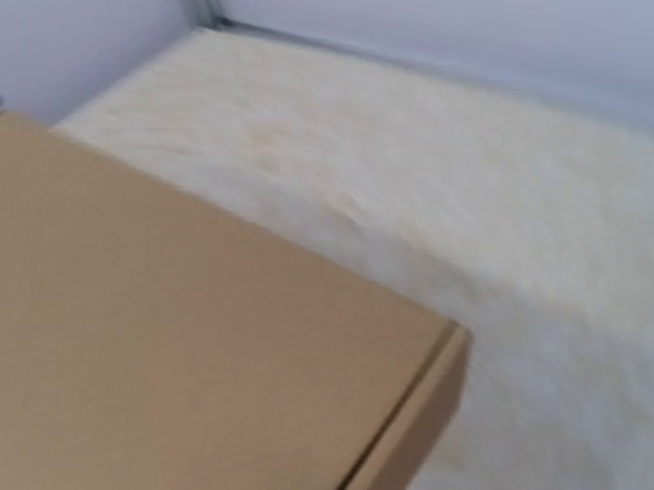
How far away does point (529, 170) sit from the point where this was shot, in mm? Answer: 535
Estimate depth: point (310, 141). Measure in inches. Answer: 25.0
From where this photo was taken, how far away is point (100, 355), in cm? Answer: 21.6
